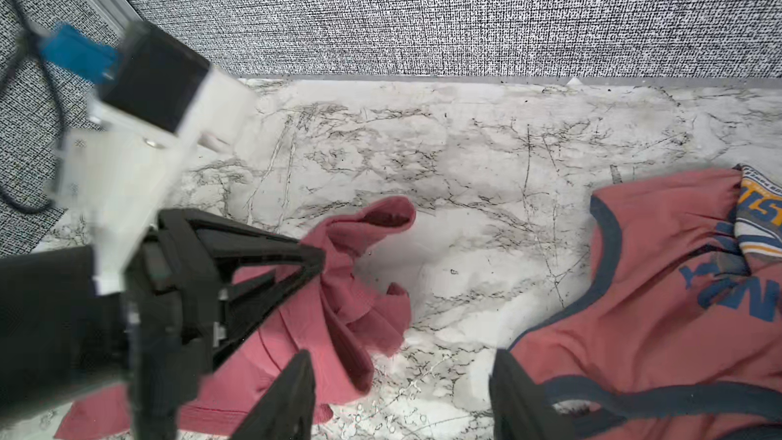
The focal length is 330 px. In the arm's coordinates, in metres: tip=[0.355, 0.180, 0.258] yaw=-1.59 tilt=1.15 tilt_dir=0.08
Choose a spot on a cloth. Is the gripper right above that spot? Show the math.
Cloth: pixel (337, 319)
Spot straight below the gripper: (465, 428)
Gap right in the picture ≈ -0.067 m
Gap up in the picture ≈ 0.049 m
Picture right, in the arm's axes = (cos(yaw), sin(yaw)) = (cos(-1.59), sin(-1.59)) = (-0.019, -1.000)
Picture up, in the arm's axes = (-sin(yaw), cos(yaw)) = (1.000, -0.019)
Move = gap right * picture right + gap up * picture up = -0.067 * (-0.019, -1.000) + 0.049 * (1.000, -0.019) = (0.050, 0.066) m
New position = tip + move = (0.355, 0.180) + (0.050, 0.066) = (0.405, 0.246) m
Distance to move = sqrt(0.050^2 + 0.066^2) = 0.083 m
Lined up (within 0.02 m)? 0.083 >= 0.02, so no
